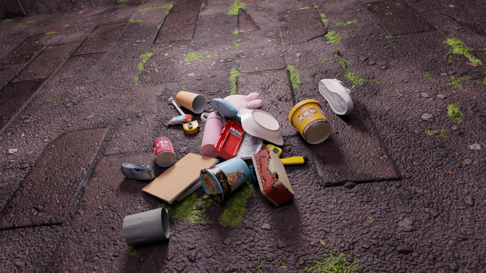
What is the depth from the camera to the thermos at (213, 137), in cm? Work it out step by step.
Opposite edges: (213, 111), (212, 158)
Physical size across the view ≈ 16.4 cm
Size in pixels = √((213 - 212)² + (158 - 111)²) = 47 px
Focal length ≈ 350 px
Distance from the camera = focal length · physical size / size in pixels = 350 · 16.4 / 47 = 122.1 cm
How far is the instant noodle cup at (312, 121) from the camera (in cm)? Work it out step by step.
Opposite edges: (299, 102), (320, 143)
Physical size across the view ≈ 15.4 cm
Size in pixels = √((320 - 299)² + (143 - 102)²) = 46 px
Distance from the camera = focal length · physical size / size in pixels = 350 · 15.4 / 46 = 117.2 cm
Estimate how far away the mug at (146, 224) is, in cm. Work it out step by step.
Opposite edges: (122, 230), (169, 222)
Physical size across the view ≈ 13.0 cm
Size in pixels = √((169 - 122)² + (230 - 222)²) = 48 px
Distance from the camera = focal length · physical size / size in pixels = 350 · 13.0 / 48 = 94.8 cm
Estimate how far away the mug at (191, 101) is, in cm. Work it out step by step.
Opposite edges: (175, 99), (206, 105)
Physical size across the view ≈ 12.7 cm
Size in pixels = √((206 - 175)² + (105 - 99)²) = 32 px
Distance from the camera = focal length · physical size / size in pixels = 350 · 12.7 / 32 = 138.9 cm
